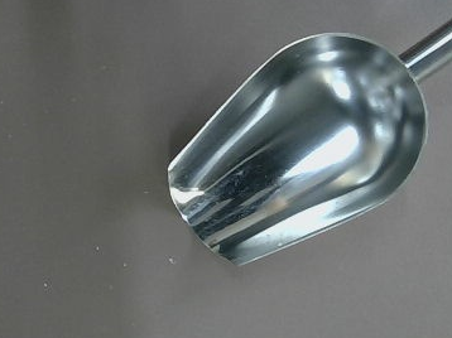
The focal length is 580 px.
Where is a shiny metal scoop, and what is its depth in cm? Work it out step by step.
Location: (318, 138)
Edges: (319, 35), (424, 139)
Apparent span = √((424 - 319)² + (139 - 35)²) = 148 px
Physical span ≈ 7.7 cm
Depth = focal length · physical span / apparent span = 580 · 7.7 / 148 = 30.2 cm
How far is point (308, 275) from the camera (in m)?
0.34
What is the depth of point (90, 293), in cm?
34.3
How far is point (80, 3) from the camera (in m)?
0.34
